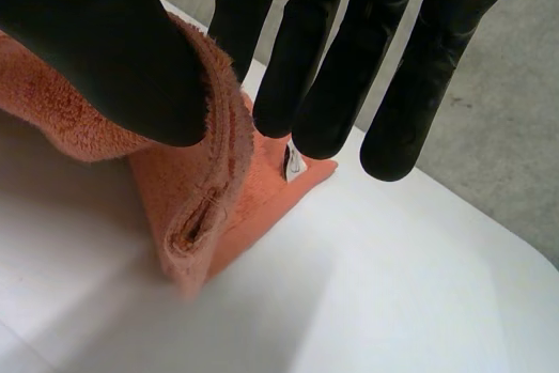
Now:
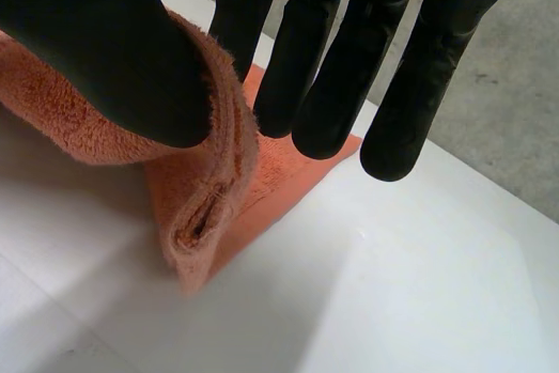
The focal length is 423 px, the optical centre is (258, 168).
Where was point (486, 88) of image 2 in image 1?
[461, 111]
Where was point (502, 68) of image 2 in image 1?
[476, 93]
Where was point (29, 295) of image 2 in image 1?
out of view
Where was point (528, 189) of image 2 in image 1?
[501, 210]
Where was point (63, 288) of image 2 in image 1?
[28, 323]
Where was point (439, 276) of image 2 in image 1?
[408, 301]
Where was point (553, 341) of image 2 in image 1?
[517, 365]
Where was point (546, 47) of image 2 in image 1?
[517, 74]
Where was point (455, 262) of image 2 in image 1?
[425, 287]
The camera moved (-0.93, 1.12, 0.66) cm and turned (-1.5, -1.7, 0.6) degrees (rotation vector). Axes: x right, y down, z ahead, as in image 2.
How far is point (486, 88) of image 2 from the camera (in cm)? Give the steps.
Match in image 1: (461, 111)
Lens distortion: small
Corrected for the turn = (461, 111) rotated by (1.5, 1.7, -0.6) degrees = (477, 97)
Disparity in x = 477 − 486 = -9 px, too small to triangulate
Depth ≈ 55.8 cm
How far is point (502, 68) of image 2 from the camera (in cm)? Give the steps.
Match in image 1: (476, 93)
Lens distortion: small
Corrected for the turn = (476, 93) rotated by (1.5, 1.7, -0.6) degrees = (492, 78)
Disparity in x = 492 − 502 = -10 px
Pixels from centre = 492 − 258 = 234 px
Depth = (focal length × move right − pixels from centre × move ahead) / disparity = (423 × (-0.93) − 234 × 0.66) / (-10) = (-393.39 − 154.44) / (-10) = -547.83 / (-10) = 54.8 cm
